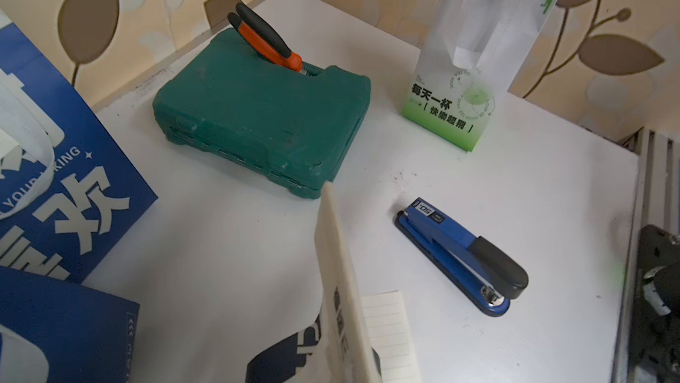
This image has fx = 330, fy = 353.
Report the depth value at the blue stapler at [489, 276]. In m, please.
approx. 0.349 m
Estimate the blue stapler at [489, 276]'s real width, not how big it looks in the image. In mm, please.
approx. 55 mm
